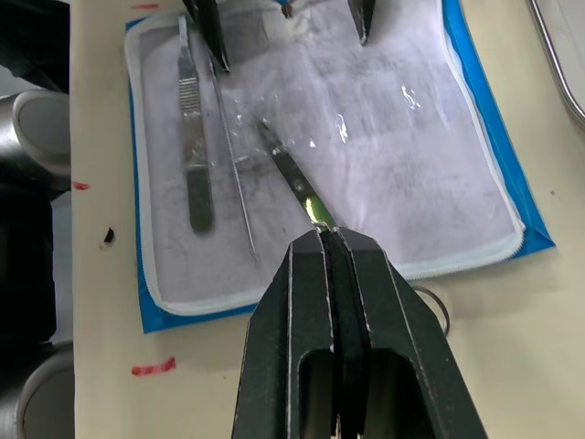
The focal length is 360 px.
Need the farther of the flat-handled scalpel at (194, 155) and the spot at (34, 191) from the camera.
the spot at (34, 191)

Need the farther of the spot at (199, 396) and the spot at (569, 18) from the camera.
the spot at (569, 18)

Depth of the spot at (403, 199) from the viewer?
16.8 cm

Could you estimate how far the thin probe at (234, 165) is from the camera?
17.5 cm

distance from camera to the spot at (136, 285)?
16.9 cm

